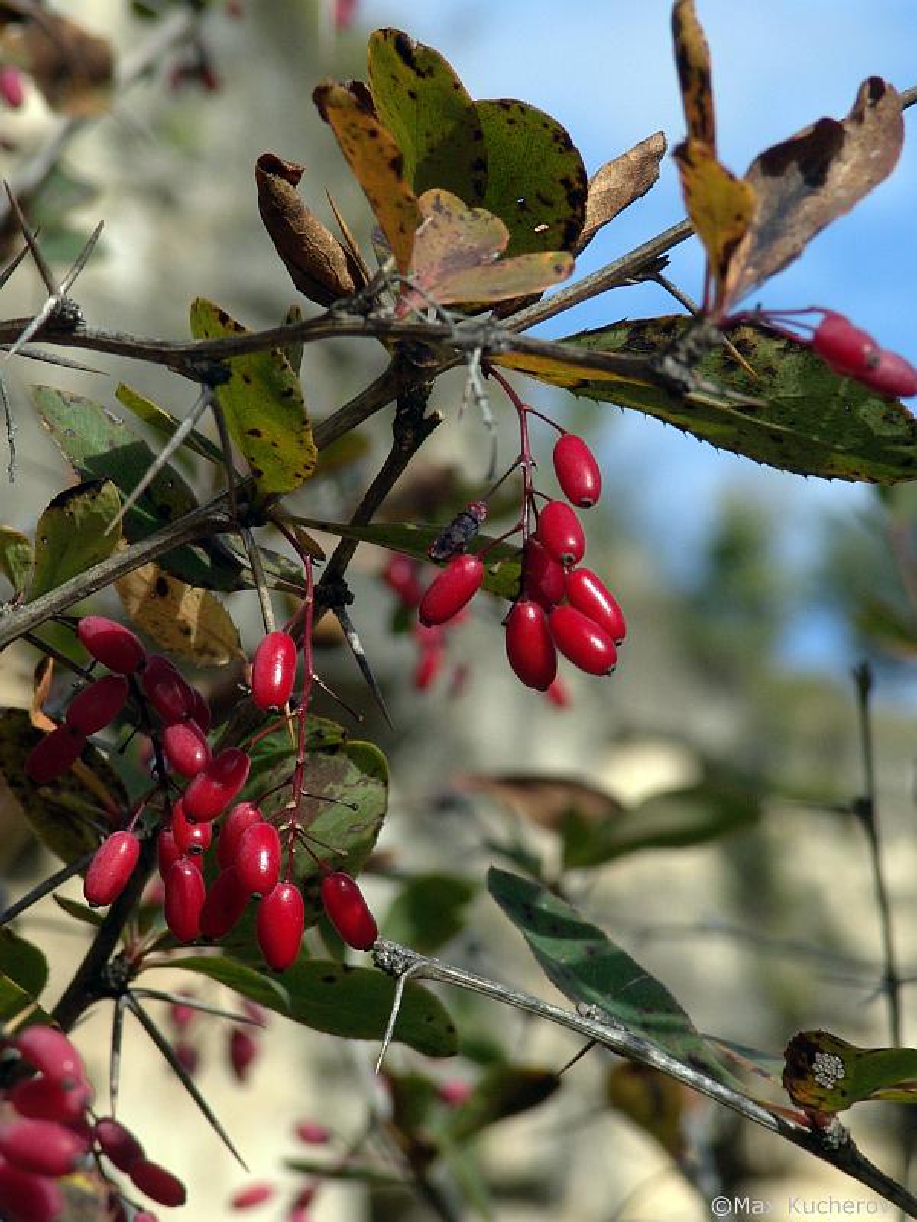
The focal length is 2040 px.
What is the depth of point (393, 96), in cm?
22.3
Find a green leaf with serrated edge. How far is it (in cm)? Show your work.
Position in the image: (340, 999)
Edges: (171, 960), (456, 1033)
Apparent size = sqrt((456 - 171)^2 + (1033 - 960)^2) = 294 px
Real size ≈ 3.5 cm
Distance = focal length * real size / apparent size = 2040 * 3.5 / 294 = 24.3 cm
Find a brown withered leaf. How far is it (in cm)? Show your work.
Position in the image: (816, 182)
Edges: (728, 292), (896, 90)
Apparent size = sqrt((896 - 728)^2 + (292 - 90)^2) = 263 px
Real size ≈ 2.6 cm
Distance = focal length * real size / apparent size = 2040 * 2.6 / 263 = 20.2 cm
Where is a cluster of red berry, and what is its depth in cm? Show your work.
Position in the image: (197, 802)
Edges: (84, 619), (295, 958)
Apparent size = sqrt((295 - 84)^2 + (958 - 619)^2) = 399 px
Real size ≈ 4.3 cm
Distance = focal length * real size / apparent size = 2040 * 4.3 / 399 = 22.0 cm
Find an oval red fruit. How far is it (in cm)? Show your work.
Position in the image: (531, 645)
Edges: (520, 599), (540, 691)
Apparent size = sqrt((540 - 520)^2 + (691 - 599)^2) = 94 px
Real size ≈ 1.0 cm
Distance = focal length * real size / apparent size = 2040 * 1.0 / 94 = 21.7 cm
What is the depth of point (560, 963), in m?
0.24
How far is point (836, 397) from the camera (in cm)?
21.7
